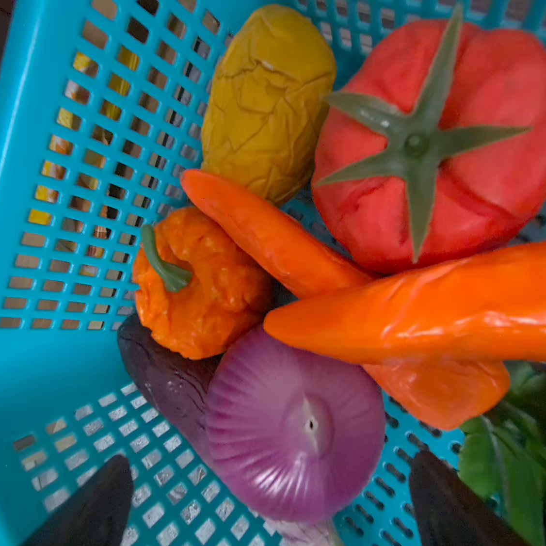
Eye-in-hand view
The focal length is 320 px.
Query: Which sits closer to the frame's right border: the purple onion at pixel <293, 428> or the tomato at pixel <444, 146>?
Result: The tomato.
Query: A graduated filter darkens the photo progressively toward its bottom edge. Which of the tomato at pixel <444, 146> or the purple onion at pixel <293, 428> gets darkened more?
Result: The purple onion.
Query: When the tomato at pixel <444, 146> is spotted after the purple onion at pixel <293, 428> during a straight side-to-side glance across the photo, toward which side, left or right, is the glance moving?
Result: Right.
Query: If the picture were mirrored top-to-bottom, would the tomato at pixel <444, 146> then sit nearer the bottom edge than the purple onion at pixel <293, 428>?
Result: Yes.
